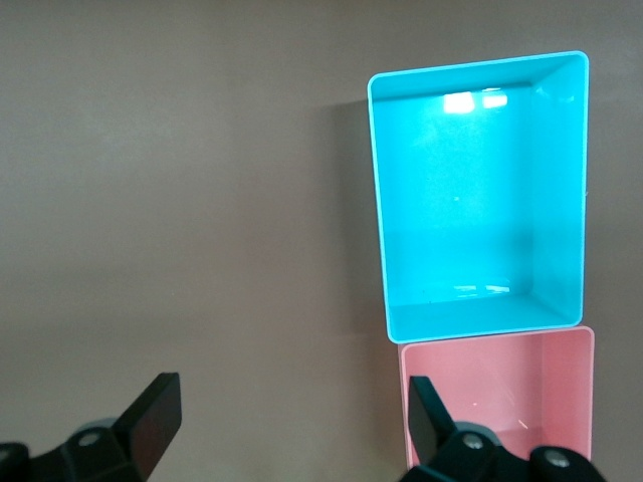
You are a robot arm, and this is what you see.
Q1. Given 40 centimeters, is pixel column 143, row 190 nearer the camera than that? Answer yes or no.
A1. No.

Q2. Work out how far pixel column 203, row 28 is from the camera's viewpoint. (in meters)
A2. 0.513 meters or so.

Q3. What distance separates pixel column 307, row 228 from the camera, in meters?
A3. It's roughly 0.562 meters from the lens.

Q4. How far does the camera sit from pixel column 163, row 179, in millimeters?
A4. Roughly 552 millimeters.

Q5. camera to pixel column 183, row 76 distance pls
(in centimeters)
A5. The camera is 52.5 centimeters from pixel column 183, row 76.

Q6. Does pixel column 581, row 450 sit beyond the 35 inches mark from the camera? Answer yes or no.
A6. No.

